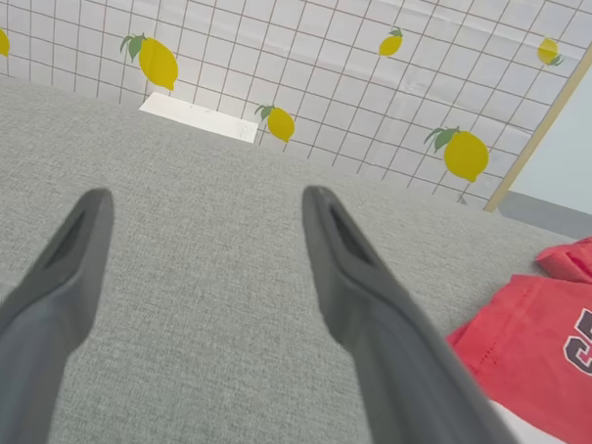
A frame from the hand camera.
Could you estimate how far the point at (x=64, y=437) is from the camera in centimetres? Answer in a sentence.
From where the picture was taken, the point at (x=64, y=437) is about 17.6 centimetres away.

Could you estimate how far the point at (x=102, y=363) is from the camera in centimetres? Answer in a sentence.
From where the picture was taken, the point at (x=102, y=363) is about 20.2 centimetres away.

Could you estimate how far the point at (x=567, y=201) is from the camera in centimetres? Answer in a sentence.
From where the picture was taken, the point at (x=567, y=201) is about 121.2 centimetres away.

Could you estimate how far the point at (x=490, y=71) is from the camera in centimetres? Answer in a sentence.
From where the picture was taken, the point at (x=490, y=71) is about 85.3 centimetres away.

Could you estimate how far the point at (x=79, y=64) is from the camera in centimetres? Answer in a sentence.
From where the picture was taken, the point at (x=79, y=64) is about 86.3 centimetres away.

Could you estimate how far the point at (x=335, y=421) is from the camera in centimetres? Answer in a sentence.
From where the picture was taken, the point at (x=335, y=421) is about 22.4 centimetres away.

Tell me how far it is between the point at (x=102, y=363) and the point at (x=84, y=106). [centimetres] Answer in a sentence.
The segment joining the point at (x=102, y=363) and the point at (x=84, y=106) has a length of 26.2 centimetres.

